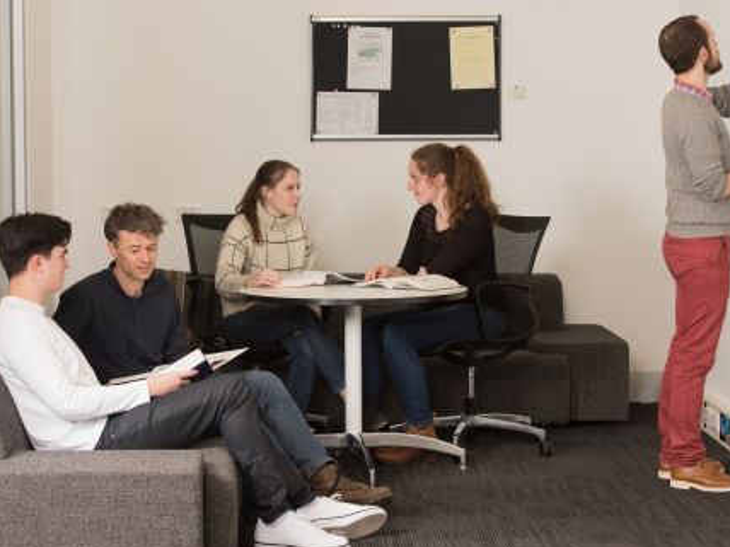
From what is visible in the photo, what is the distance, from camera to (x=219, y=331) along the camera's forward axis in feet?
17.9

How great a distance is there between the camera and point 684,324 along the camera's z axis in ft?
15.8

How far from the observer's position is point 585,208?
21.5 feet

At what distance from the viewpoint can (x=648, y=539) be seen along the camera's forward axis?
4.28 metres

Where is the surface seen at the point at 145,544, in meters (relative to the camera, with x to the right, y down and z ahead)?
(-0.56, 0.69, 3.62)

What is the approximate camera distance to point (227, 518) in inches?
153

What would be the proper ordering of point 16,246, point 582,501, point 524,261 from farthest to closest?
1. point 524,261
2. point 582,501
3. point 16,246

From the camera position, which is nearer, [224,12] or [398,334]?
[398,334]

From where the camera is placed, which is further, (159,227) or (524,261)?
(524,261)

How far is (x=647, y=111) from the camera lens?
651cm

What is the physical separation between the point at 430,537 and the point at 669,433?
3.47 feet

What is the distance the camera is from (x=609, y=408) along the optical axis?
6023 mm

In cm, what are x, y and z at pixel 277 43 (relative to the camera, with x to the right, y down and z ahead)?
(-40, -106, 646)

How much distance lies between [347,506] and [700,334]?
4.49 feet

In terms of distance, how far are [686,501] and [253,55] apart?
9.70ft

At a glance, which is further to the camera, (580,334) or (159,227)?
(580,334)

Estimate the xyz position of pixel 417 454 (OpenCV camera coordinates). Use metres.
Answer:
(0.20, 0.69, 5.39)

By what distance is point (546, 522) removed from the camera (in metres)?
4.49

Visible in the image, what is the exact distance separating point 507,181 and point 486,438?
1.36 metres

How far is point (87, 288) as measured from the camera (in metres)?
4.35

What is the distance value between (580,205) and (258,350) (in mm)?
1909

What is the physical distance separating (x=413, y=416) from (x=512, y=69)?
1.90m

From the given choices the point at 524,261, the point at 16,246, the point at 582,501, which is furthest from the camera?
the point at 524,261
